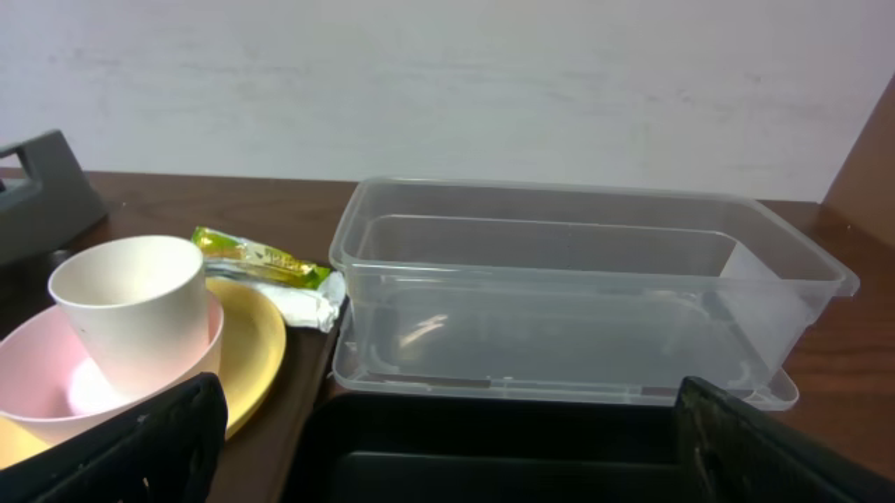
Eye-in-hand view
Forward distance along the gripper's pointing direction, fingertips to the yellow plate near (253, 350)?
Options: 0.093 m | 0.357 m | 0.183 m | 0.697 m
0.183 m
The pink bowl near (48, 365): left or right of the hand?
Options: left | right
left
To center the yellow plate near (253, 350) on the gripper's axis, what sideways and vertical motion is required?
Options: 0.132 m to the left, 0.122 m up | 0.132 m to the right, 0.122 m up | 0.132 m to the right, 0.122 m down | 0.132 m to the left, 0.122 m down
0.132 m to the left, 0.122 m down
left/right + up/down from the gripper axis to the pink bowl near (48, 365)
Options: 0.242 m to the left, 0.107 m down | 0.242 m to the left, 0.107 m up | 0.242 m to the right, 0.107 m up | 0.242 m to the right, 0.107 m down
0.242 m to the left, 0.107 m down
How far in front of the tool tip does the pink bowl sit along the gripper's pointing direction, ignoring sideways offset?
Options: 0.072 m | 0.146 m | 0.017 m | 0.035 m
0.146 m
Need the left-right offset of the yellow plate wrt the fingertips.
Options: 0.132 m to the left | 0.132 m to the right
0.132 m to the left
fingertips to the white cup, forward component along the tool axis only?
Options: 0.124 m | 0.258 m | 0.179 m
0.124 m
